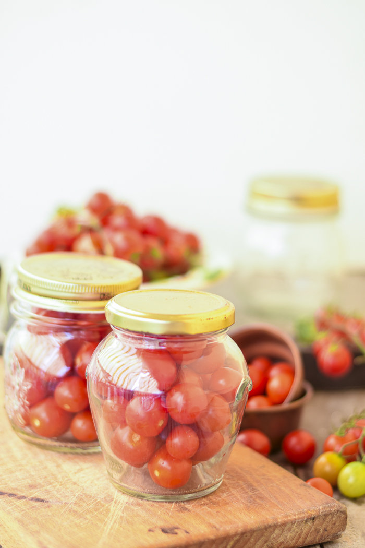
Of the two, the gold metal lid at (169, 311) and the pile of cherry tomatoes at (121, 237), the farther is the pile of cherry tomatoes.
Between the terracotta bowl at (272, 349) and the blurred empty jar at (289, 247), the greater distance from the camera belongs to the blurred empty jar.
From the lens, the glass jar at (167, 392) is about 49 cm away.
